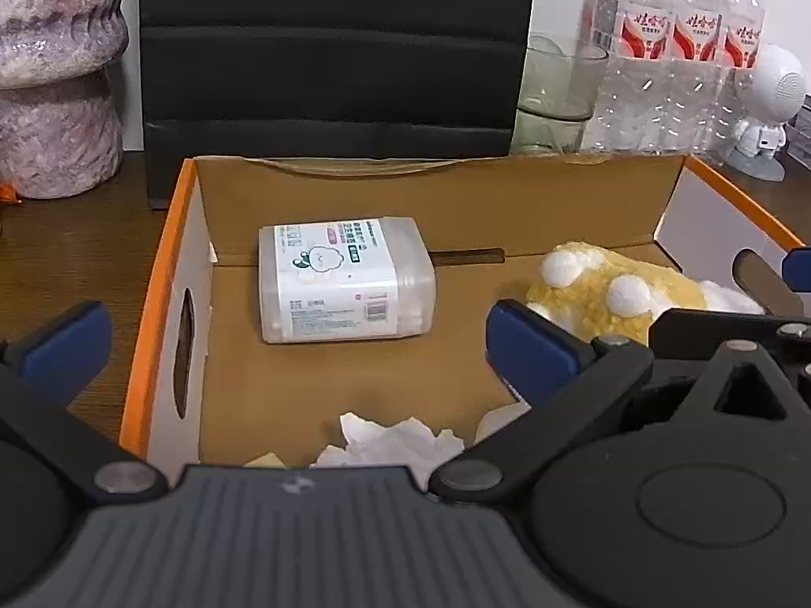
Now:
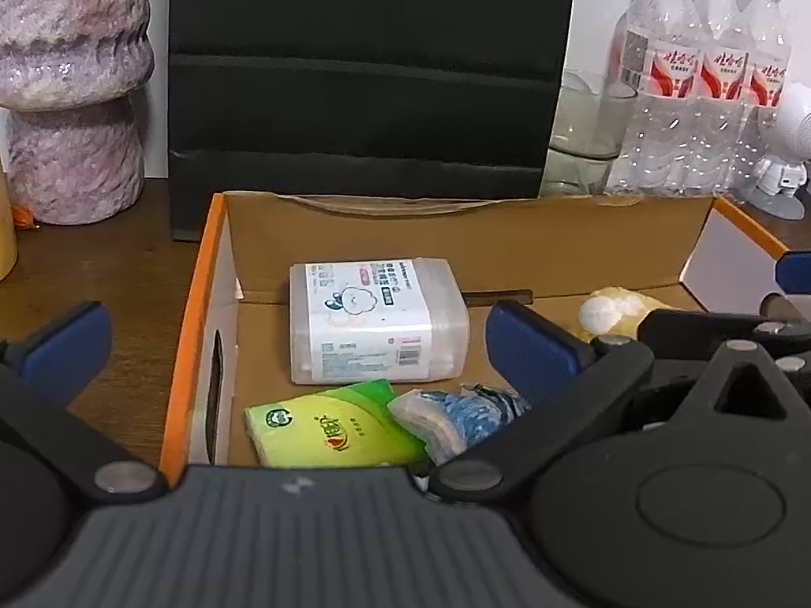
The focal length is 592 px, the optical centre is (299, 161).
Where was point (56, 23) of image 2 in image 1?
[30, 2]
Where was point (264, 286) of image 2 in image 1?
[237, 249]
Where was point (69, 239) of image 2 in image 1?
[50, 212]
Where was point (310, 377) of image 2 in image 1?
[281, 335]
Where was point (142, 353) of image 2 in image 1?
[120, 318]
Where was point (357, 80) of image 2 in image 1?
[325, 46]
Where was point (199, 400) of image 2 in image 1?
[164, 363]
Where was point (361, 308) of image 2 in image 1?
[328, 266]
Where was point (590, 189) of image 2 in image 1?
[564, 150]
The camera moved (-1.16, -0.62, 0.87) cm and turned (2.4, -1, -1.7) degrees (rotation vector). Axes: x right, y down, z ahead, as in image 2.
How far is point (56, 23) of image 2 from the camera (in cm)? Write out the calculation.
In image 1: (30, 2)
Lens distortion: too large to triangulate
Depth by eye ≈ 33.5 cm
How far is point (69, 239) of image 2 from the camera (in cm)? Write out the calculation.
In image 1: (50, 212)
Lens distortion: too large to triangulate
Depth by eye ≈ 39.2 cm
